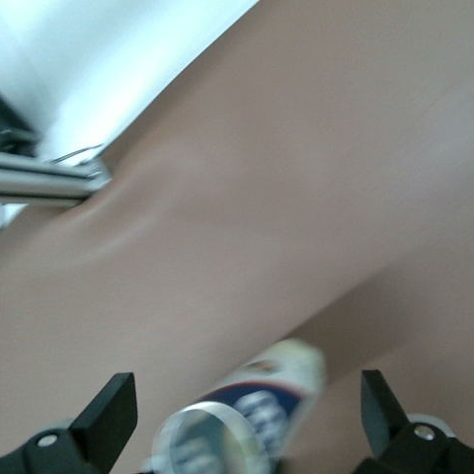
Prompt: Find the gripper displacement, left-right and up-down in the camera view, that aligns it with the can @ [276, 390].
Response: right by 1.5cm and down by 8.1cm

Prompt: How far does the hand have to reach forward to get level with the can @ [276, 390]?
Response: approx. 13.9cm

